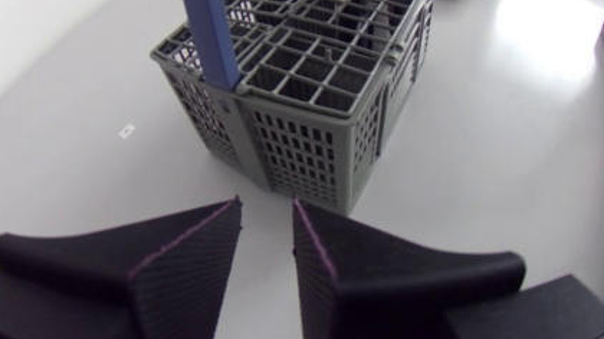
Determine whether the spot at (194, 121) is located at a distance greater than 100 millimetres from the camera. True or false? True.
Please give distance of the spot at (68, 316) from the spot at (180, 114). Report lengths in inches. 12.5 inches.
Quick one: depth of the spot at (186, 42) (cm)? 19.9 centimetres.
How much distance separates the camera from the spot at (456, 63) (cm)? 31.9 centimetres.
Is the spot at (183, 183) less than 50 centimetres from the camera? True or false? True.
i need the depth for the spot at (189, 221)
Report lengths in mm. 69 millimetres.
